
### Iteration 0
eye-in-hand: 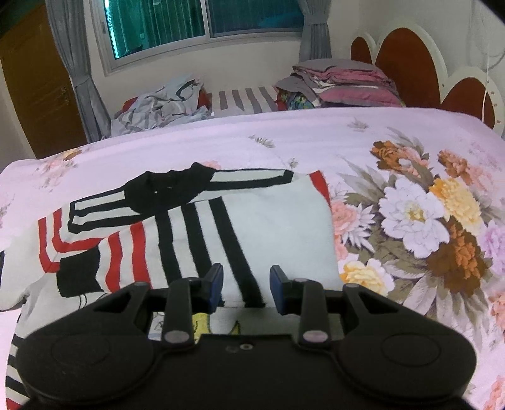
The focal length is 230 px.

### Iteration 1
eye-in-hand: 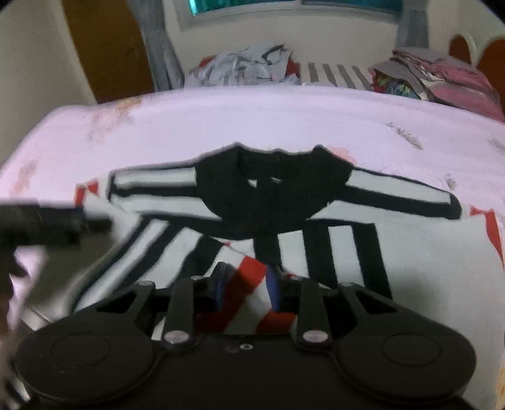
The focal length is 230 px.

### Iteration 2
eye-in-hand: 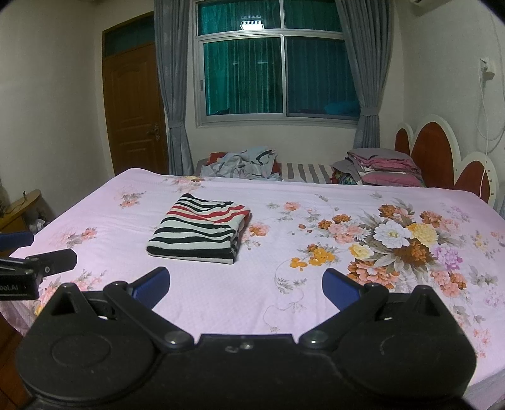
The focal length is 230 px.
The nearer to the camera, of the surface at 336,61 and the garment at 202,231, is the garment at 202,231.
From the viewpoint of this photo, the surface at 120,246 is 22.6 inches away.
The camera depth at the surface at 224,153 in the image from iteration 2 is 86.7 inches.
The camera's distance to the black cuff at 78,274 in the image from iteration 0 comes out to 9.7 inches.
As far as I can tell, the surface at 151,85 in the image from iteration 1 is 65.8 inches from the camera.
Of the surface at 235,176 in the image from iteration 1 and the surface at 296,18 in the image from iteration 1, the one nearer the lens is the surface at 235,176 in the image from iteration 1.
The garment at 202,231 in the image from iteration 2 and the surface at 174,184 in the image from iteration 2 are 18.3 inches apart.
